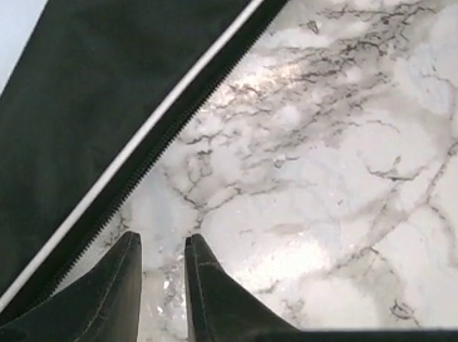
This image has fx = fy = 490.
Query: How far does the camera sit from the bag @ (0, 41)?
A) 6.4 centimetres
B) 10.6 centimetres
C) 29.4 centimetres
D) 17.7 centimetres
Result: D
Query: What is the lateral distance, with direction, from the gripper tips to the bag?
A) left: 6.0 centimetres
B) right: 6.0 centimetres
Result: A
